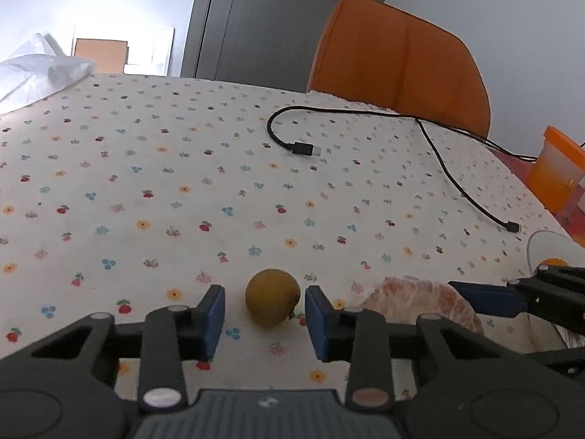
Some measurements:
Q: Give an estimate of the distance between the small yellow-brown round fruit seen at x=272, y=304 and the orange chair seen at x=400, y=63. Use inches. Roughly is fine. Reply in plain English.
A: The segment joining the small yellow-brown round fruit seen at x=272, y=304 and the orange chair seen at x=400, y=63 has a length of 27 in.
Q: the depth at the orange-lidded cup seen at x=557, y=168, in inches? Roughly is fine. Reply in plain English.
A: The distance from the camera to the orange-lidded cup seen at x=557, y=168 comes out to 15 in.
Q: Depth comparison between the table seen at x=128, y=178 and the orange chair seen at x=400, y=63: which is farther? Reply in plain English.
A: Comparing the table seen at x=128, y=178 with the orange chair seen at x=400, y=63, the object at greater depth is the orange chair.
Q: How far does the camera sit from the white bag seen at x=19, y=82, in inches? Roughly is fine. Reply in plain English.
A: The distance from the camera to the white bag seen at x=19, y=82 comes out to 10 in.
